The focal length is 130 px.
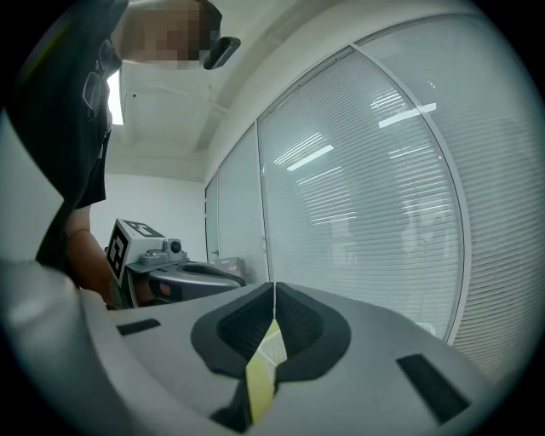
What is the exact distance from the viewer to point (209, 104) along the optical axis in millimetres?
1595

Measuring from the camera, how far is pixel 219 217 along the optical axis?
174.1 cm

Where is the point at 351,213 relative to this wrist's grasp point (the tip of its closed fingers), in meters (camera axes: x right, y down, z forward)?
(0.365, -0.074, 0.436)

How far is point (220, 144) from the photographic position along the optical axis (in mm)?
1918

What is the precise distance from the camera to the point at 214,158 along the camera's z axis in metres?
2.10

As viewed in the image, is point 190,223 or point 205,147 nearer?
point 190,223

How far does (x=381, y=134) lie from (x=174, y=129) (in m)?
3.30

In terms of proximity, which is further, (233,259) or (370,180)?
(233,259)

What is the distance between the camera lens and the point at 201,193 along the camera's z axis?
8.168 feet

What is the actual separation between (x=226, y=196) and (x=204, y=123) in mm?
1696

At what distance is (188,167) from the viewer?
2420mm

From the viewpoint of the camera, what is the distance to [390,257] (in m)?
0.41

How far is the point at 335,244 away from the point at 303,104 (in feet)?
3.11

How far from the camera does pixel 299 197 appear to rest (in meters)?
0.76

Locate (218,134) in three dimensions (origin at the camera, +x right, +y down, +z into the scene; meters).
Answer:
(-1.042, -1.563, 2.072)

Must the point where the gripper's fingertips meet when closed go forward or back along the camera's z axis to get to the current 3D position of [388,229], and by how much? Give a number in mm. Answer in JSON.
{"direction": "forward", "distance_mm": 316}

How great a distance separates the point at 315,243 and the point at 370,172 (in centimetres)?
44.3

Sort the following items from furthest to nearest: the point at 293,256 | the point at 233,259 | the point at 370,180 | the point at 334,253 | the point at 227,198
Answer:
the point at 227,198, the point at 233,259, the point at 293,256, the point at 334,253, the point at 370,180

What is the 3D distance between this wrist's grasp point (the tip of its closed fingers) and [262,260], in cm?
91.8

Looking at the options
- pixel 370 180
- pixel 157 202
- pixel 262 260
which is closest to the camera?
pixel 370 180

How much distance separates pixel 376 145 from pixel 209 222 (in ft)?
7.83

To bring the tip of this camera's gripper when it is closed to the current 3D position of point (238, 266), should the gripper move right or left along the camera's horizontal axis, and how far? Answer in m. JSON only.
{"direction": "left", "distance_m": 0.284}

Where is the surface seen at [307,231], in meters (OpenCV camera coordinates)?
(0.192, 0.076, 0.712)

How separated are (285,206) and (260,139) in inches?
28.40

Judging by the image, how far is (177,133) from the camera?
2065mm

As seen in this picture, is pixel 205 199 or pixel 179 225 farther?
pixel 205 199

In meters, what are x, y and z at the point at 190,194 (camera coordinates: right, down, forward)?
(-1.720, -0.480, 2.365)
